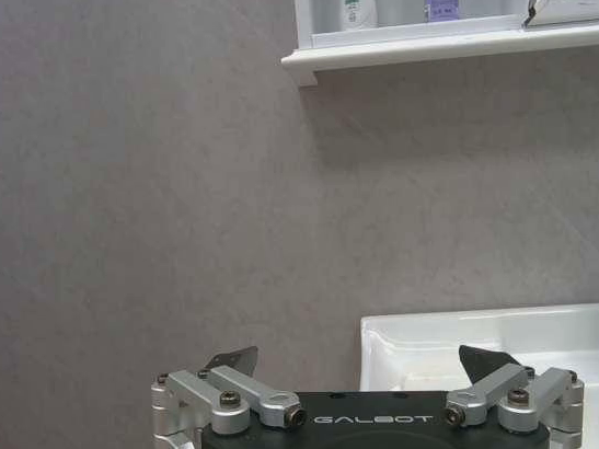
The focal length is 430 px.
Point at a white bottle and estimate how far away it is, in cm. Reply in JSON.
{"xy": [358, 3], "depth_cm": 53.5}
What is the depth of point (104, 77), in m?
0.66
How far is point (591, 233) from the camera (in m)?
0.66
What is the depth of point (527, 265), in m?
0.68
